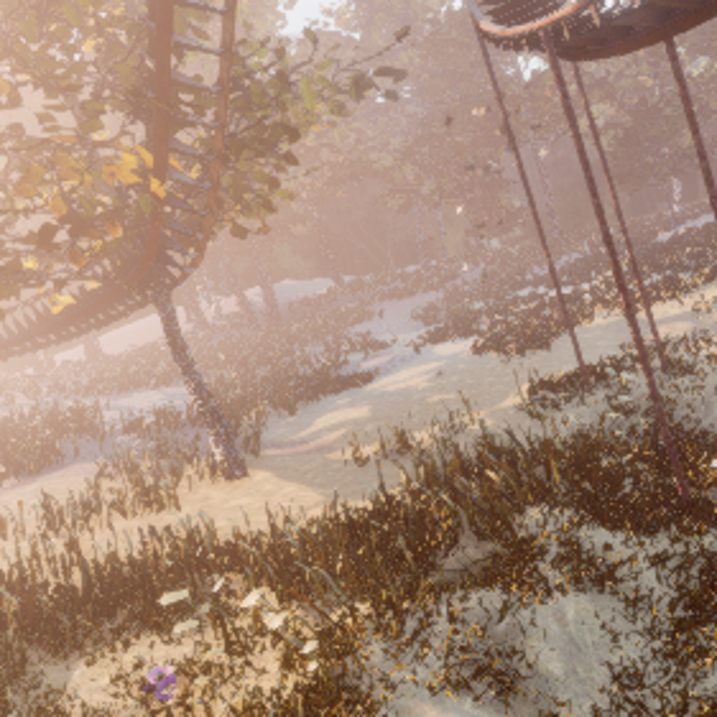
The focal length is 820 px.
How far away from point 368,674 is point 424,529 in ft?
16.8

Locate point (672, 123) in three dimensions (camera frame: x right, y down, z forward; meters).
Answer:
(21.29, -16.18, 57.48)

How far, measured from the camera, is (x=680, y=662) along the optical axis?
11838 millimetres

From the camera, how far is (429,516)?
1586 cm

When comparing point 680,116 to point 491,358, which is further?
point 680,116

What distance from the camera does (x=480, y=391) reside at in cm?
2878

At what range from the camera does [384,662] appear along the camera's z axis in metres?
11.6

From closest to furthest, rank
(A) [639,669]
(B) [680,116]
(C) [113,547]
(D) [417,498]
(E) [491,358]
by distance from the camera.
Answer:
(A) [639,669] → (D) [417,498] → (C) [113,547] → (E) [491,358] → (B) [680,116]

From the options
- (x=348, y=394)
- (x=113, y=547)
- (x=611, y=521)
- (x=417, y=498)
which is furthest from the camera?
(x=348, y=394)

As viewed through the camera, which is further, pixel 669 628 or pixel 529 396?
pixel 529 396

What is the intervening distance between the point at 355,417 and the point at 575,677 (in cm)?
1960

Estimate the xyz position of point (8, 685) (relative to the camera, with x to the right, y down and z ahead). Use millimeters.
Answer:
(-6071, 5624, 13777)

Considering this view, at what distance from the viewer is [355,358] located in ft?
155

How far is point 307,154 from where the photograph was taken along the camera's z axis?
7556 cm

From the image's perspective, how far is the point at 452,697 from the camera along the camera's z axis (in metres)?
11.1

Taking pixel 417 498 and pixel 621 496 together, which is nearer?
pixel 621 496

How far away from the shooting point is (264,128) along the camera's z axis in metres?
22.5

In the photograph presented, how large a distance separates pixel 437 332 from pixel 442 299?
19.0 meters

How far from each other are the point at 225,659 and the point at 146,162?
1171cm

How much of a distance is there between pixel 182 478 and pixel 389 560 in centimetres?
1203

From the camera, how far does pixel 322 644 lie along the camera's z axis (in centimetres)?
1233

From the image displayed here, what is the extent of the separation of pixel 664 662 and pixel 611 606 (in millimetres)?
1254

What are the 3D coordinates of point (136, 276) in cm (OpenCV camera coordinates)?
(-672, -246, 2399)
